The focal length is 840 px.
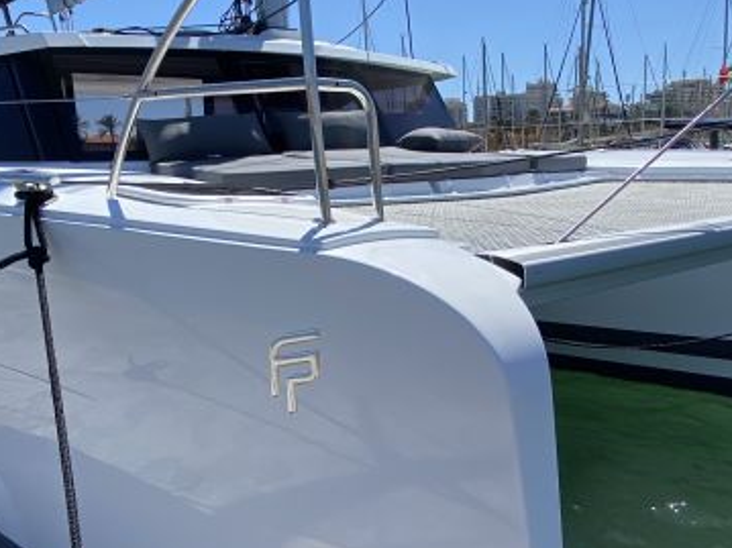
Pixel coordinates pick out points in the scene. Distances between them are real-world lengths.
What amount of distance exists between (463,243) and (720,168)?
325cm

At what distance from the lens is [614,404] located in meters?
5.41

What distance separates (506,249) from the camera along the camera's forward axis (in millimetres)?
2084

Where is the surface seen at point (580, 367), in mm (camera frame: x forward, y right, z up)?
(6086, 1573, -704)

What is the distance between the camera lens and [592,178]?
14.8 feet

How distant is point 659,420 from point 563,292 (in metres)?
3.26

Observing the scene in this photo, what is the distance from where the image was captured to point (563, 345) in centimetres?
606

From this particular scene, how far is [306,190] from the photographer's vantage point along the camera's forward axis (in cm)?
287

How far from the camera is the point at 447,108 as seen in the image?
551 centimetres

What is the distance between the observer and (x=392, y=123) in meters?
5.01

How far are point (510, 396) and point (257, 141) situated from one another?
111 inches

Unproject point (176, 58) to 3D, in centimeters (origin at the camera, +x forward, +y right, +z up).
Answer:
(421, -93, 104)

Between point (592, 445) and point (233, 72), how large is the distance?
2.86 metres

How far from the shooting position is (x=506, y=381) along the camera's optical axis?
1.34m

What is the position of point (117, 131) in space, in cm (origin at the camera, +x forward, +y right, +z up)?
(389, -113, 64)

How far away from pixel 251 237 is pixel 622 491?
3.08 m

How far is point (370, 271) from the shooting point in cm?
149
